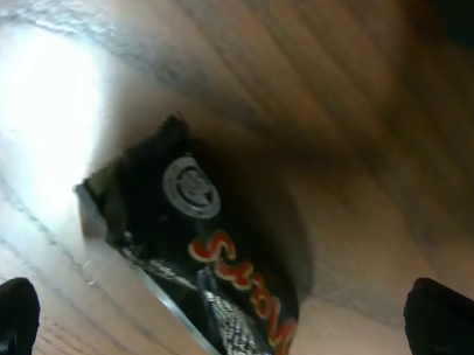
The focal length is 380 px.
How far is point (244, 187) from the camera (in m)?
0.106
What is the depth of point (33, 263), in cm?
11.9
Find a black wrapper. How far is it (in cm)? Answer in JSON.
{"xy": [154, 204], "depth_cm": 8.3}
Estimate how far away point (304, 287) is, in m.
0.120
